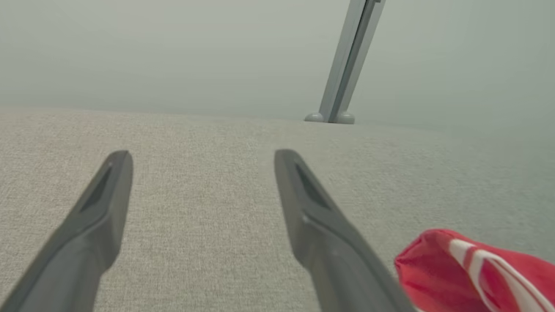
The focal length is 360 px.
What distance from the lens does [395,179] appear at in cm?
36.8

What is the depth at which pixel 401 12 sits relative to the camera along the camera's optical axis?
71.3cm

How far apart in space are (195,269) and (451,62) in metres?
0.748

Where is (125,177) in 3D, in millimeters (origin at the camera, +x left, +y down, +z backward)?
(39, 6, -88)

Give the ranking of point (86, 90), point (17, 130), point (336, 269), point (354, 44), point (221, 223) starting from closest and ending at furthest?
point (336, 269)
point (221, 223)
point (17, 130)
point (86, 90)
point (354, 44)

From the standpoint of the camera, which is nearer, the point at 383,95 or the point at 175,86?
the point at 175,86

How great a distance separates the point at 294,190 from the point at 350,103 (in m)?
0.743

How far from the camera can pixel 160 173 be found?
0.304 metres

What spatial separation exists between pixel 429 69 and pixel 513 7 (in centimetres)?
18.3

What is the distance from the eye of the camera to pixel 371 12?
70.1 centimetres

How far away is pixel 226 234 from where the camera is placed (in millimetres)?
259

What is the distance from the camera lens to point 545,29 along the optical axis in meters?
0.788

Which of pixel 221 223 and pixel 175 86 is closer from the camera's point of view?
pixel 221 223

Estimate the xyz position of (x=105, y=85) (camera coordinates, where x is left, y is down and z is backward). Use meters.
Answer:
(0.334, -0.139, -0.648)

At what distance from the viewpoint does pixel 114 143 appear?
0.333 metres

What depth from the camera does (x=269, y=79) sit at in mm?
721

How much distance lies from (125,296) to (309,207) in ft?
0.545

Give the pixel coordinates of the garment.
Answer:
(548, 302)
